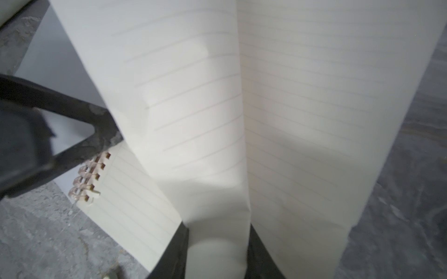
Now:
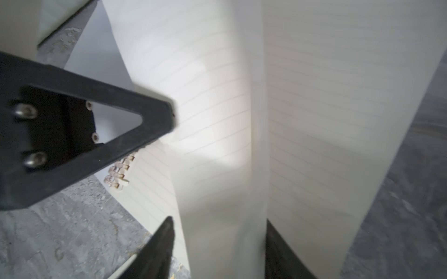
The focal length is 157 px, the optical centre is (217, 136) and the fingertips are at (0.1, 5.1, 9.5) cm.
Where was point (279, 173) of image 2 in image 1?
[263, 178]
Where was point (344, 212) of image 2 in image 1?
[332, 221]
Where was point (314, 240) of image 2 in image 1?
[301, 252]
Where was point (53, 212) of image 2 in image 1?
[14, 231]
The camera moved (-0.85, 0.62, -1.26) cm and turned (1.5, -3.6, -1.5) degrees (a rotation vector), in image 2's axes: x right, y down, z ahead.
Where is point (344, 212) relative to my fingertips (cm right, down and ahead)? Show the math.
Match in image 1: (332, 221)
Lens distortion: small
Without the rotation = (332, 221) rotated by (-1.5, 3.6, 1.5) degrees = (347, 234)
Disparity in y = 234 − 212 = 22 px
Pixels from centre = 234 − 136 = 98 px
Depth = (focal length × move down − pixels from centre × move ahead) / disparity = (157 × 0.62 − 98 × (-1.26)) / 22 = (97.34 − (-123.48)) / 22 = 220.82 / 22 = 10.0 cm
Right of the camera ≈ 8.2 cm
Down from the camera ≈ 4.5 cm
From the fingertips = (right, down, depth) − fingertips = (8.2, 4.5, 10.0) − (0.1, 5.1, 9.5) = (8.1, -0.6, 0.5) cm
If I closed now, would that point be between the fingertips? no
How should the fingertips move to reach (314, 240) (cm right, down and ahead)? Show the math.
Match in image 1: (301, 252)
Lens distortion: small
Without the rotation = (301, 252) rotated by (-1.5, 3.6, 1.5) degrees = (313, 265)
Disparity in y = 265 − 240 = 25 px
Pixels from centre = 265 − 136 = 129 px
Depth = (focal length × move down − pixels from centre × move ahead) / disparity = (157 × 0.62 − 129 × (-1.26)) / 25 = (97.34 − (-162.54)) / 25 = 259.88 / 25 = 10.4 cm
Right of the camera ≈ 6.5 cm
Down from the camera ≈ 6.5 cm
From the fingertips = (right, down, depth) − fingertips = (6.5, 6.5, 10.4) − (0.1, 5.1, 9.5) = (6.4, 1.4, 0.9) cm
If I closed now, would that point be between the fingertips? no
